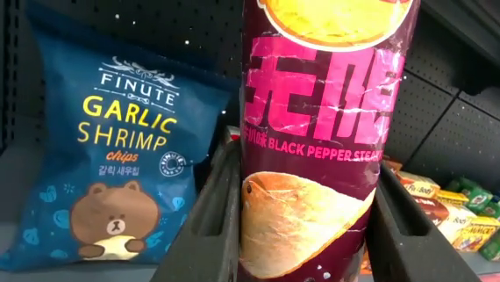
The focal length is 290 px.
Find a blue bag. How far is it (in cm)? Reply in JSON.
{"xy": [135, 105], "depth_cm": 27.7}
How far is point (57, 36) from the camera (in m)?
0.26
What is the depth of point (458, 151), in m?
0.78
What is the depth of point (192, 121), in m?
0.31
